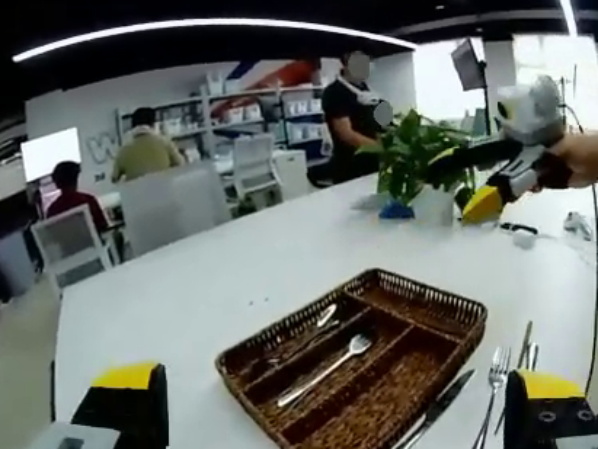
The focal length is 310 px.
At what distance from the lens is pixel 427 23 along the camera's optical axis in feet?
13.792

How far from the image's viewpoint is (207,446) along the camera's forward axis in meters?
0.310

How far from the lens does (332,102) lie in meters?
1.590

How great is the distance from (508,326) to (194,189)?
119.2cm

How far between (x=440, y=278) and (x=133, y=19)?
14.112ft

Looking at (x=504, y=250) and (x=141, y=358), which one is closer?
(x=141, y=358)

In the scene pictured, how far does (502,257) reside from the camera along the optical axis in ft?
1.985

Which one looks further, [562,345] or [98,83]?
[98,83]

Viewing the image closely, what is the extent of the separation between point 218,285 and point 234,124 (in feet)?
16.811

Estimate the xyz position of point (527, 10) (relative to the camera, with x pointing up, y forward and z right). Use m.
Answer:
(3.310, 2.812, 3.288)

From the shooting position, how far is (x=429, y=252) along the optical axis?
70.5 cm

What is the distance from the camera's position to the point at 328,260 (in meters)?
0.761

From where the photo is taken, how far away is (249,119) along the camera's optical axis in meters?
5.417

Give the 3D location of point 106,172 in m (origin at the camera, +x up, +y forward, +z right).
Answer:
(0.887, 4.541, -3.371)

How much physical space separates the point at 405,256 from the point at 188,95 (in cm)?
542.9

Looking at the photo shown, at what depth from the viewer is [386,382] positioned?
0.369 metres

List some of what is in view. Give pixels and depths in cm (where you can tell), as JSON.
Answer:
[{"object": "fork", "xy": [326, 369], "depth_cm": 41.3}, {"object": "brown wicker tray", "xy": [248, 375]}, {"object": "potted plant", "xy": [418, 156], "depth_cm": 76.7}, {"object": "knife", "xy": [425, 423], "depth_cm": 29.2}, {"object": "spoon", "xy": [328, 318], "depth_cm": 51.3}]

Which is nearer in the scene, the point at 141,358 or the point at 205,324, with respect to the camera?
the point at 141,358
